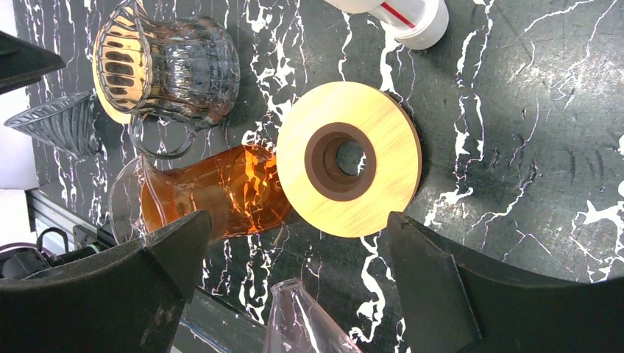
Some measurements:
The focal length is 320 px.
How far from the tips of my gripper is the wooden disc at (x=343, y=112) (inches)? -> 4
